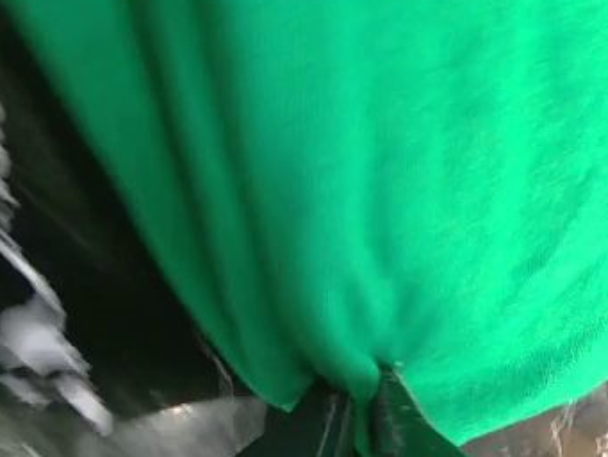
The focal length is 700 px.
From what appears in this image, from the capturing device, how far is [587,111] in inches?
5.87

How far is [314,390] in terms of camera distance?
0.411 feet

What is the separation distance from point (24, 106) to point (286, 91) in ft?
0.122

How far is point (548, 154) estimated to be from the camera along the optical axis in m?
0.147

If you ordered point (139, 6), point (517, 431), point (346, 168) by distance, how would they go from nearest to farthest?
point (139, 6) → point (346, 168) → point (517, 431)

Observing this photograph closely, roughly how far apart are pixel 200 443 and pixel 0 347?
47 millimetres

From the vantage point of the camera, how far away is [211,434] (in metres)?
0.137

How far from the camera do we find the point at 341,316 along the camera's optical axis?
12.9 cm

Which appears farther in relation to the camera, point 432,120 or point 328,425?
point 432,120

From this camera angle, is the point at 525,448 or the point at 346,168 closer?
the point at 346,168

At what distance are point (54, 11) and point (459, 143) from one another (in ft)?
0.245

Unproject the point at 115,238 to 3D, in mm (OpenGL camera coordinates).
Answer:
(-28, -2, -107)

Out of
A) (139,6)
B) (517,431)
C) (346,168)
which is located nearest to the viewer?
(139,6)

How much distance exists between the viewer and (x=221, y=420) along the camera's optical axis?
0.137 m

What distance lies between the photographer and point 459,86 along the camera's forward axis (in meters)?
0.128

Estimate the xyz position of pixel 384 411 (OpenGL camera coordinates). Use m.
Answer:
(0.014, -0.031, -0.115)

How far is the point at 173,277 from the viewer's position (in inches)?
4.47

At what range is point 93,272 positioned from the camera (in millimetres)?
107

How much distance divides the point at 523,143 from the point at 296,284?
58 millimetres

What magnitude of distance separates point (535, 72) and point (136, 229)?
8.3 cm

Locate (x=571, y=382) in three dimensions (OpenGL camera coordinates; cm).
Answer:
(7.5, -4.3, -18.5)

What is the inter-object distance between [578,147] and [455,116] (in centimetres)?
3.9

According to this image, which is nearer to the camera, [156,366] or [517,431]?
[156,366]
